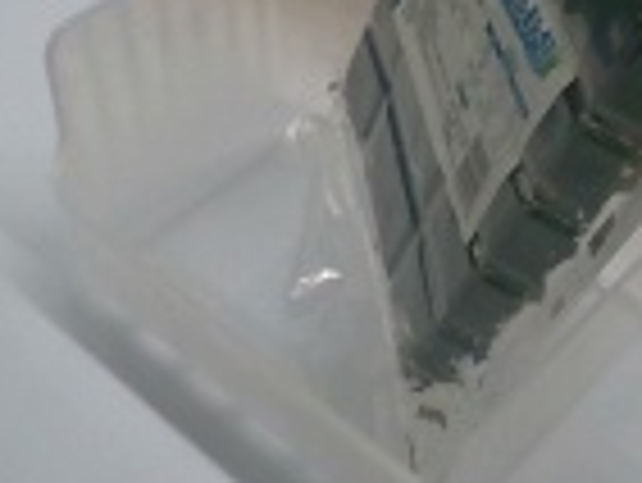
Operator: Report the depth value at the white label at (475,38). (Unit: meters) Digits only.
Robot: 0.257
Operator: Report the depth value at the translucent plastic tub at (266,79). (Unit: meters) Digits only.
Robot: 0.381
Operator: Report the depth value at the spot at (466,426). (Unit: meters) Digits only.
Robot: 0.282
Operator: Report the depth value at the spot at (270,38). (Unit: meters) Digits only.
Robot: 0.371
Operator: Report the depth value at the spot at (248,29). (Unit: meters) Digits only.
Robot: 0.359
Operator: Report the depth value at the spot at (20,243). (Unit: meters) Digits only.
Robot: 0.359
